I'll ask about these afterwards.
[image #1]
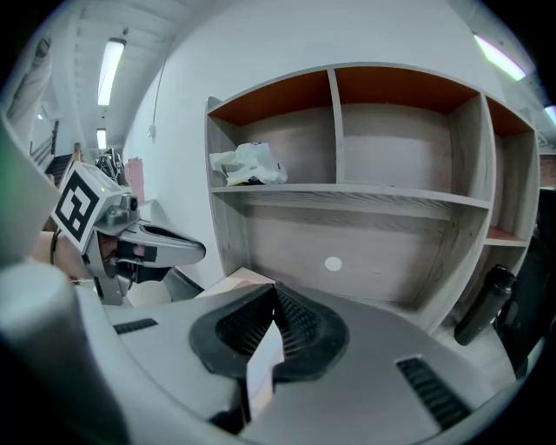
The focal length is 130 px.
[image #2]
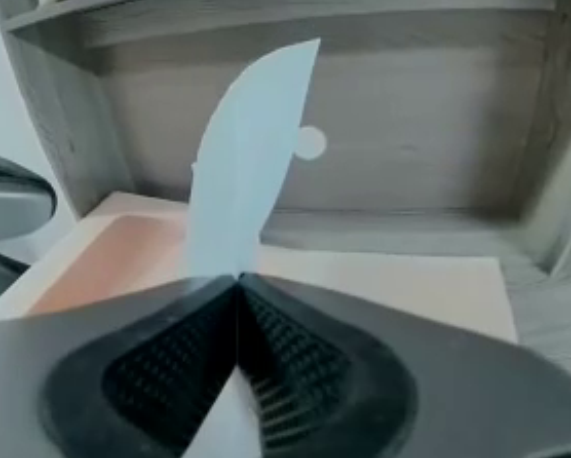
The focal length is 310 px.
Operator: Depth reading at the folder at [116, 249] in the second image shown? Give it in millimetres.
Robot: 364mm
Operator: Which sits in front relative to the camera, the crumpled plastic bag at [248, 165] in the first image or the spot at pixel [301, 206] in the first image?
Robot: The crumpled plastic bag at [248, 165] in the first image
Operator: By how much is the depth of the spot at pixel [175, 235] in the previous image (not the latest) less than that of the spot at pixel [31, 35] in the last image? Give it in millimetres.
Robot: 85mm
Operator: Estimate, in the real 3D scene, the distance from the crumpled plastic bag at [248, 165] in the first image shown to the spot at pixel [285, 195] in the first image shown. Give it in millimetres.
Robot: 138mm
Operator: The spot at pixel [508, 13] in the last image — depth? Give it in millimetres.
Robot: 248mm
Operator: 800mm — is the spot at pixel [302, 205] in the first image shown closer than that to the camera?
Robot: Yes
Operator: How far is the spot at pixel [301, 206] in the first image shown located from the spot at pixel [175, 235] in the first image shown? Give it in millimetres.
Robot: 289mm
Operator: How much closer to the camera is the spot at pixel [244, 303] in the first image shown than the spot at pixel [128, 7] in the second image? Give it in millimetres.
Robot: 211mm
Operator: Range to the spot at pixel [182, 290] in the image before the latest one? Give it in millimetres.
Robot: 1066mm
